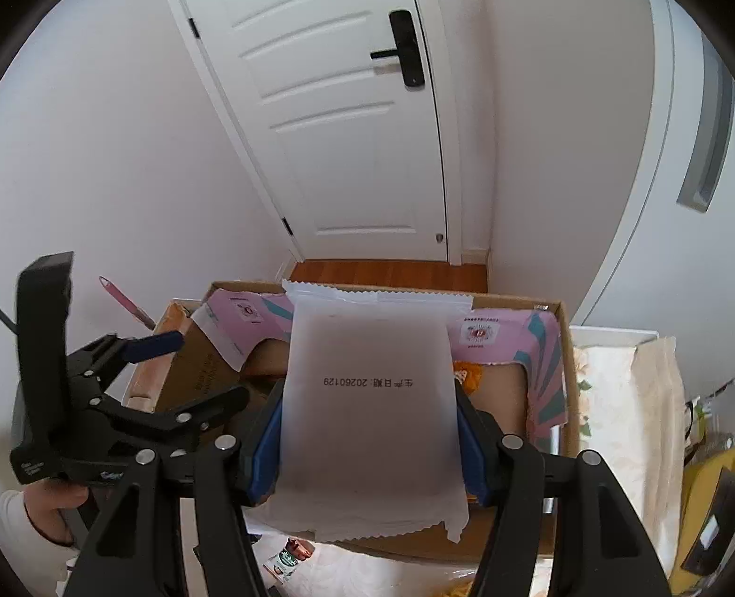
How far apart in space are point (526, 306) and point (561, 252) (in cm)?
19.9

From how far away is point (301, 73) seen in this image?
738mm

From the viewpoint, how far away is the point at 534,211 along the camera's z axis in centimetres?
44.1

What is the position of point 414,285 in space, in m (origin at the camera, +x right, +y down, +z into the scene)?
(0.211, -0.061, 1.299)

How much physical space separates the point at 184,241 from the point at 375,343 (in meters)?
1.020

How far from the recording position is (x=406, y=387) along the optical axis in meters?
0.095

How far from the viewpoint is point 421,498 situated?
7.7cm

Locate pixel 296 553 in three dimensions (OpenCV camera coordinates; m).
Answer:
(-0.064, 0.229, 0.178)

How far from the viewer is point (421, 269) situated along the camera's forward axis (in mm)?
1342

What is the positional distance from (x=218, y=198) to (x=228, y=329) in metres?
0.943

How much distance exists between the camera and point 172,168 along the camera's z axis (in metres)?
0.752

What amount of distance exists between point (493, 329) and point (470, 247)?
3.697 ft

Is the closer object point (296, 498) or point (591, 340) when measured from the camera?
point (296, 498)

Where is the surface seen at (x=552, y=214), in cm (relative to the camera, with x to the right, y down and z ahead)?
(26.1, -12.2, 33.6)

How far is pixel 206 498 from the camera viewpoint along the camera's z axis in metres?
0.048

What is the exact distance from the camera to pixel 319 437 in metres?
0.087

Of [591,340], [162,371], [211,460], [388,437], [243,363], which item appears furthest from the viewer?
[162,371]

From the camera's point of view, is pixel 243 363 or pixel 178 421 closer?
pixel 178 421

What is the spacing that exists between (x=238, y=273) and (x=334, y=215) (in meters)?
0.496

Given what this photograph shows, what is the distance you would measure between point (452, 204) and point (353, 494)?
113.2 cm

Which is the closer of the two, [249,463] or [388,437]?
[249,463]

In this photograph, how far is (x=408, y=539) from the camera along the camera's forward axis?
11.6cm

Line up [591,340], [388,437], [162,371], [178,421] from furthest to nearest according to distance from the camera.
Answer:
1. [162,371]
2. [591,340]
3. [178,421]
4. [388,437]
